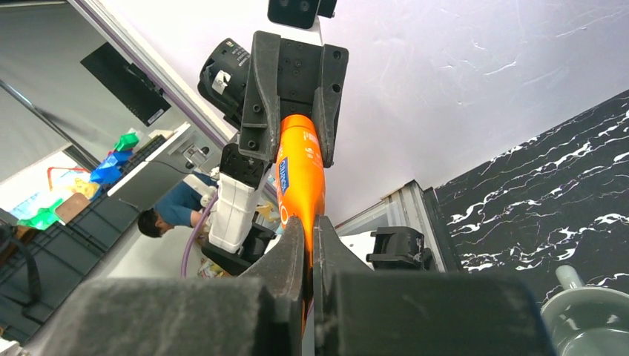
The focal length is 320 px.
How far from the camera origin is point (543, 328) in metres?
0.032

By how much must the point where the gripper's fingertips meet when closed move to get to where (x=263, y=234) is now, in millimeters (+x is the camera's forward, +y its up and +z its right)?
(433, -79, -85)

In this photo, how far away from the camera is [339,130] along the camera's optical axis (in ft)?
2.397

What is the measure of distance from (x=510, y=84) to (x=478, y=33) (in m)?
0.130

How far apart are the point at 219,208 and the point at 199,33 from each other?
370 millimetres

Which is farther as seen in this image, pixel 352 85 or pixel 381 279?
pixel 352 85

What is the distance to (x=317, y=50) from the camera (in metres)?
0.267

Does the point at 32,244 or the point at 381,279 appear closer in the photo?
the point at 381,279

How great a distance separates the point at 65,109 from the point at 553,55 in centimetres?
287.4

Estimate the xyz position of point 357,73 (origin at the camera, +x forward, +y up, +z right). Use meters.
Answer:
(0.661, 0.221, 0.088)

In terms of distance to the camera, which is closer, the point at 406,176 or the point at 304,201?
the point at 304,201

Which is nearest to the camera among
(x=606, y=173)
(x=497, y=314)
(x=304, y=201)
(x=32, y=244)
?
(x=497, y=314)

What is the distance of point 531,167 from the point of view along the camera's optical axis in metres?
0.588

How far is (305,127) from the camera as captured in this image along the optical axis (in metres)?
0.210

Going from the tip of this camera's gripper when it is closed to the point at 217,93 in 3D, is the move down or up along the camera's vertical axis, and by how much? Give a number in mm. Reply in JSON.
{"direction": "up", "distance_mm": 113}

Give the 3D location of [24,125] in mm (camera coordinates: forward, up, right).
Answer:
(2155, 377, -1967)

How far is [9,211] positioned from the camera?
6.421 feet

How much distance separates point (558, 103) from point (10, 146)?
2863 mm

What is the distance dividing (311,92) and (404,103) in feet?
1.576

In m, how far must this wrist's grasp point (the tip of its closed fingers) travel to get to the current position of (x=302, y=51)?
0.168

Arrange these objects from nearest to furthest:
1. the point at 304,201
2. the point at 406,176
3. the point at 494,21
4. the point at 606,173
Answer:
the point at 304,201, the point at 606,173, the point at 494,21, the point at 406,176

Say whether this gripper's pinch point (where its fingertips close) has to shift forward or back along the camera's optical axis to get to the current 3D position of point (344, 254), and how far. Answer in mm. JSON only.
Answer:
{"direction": "back", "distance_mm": 53}

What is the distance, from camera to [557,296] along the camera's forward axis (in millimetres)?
305

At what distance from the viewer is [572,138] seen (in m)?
0.577

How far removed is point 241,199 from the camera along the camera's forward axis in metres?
0.453

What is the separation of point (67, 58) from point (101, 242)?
1.497 meters

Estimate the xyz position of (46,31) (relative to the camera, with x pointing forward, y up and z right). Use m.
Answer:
(2.395, 1.127, -2.022)
